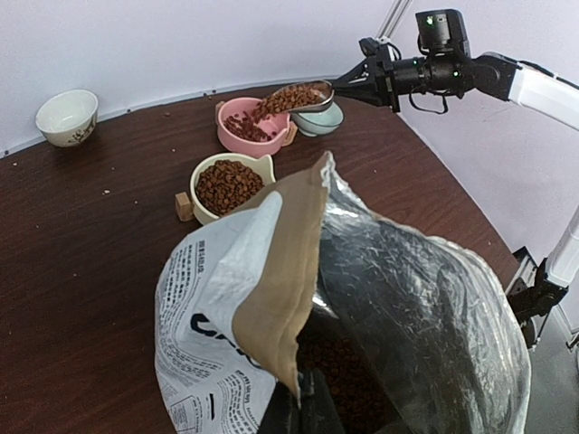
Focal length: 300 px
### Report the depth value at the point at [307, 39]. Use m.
0.647 m

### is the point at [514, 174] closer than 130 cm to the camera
Yep

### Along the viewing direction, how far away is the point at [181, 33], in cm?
46.4 cm

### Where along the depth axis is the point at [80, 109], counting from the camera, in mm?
422 mm

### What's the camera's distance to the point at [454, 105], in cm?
69.9 cm

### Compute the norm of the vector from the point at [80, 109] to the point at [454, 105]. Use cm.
86.4 cm

